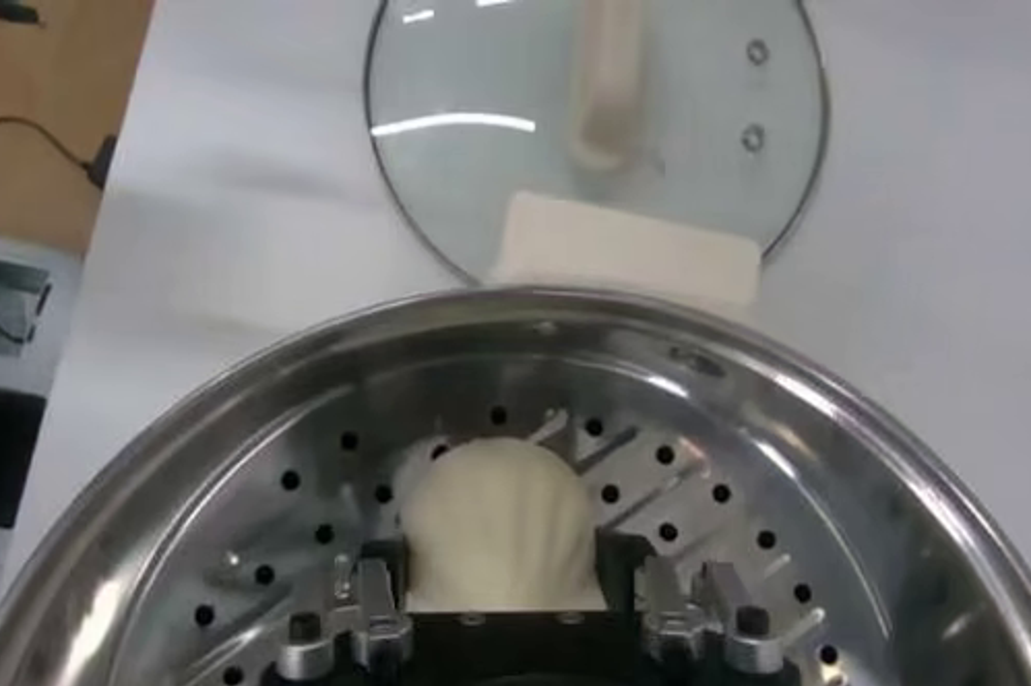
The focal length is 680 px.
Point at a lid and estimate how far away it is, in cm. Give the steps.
Location: (660, 69)
Edges: (372, 140), (823, 140)
Span in pixels = 823 − 372 = 451 px
Physical span ≈ 27.1 cm
Depth = focal length × physical span / span in pixels = 680 × 27.1 / 451 = 40.9 cm
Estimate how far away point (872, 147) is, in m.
0.412
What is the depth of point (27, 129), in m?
1.152
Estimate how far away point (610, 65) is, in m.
0.338
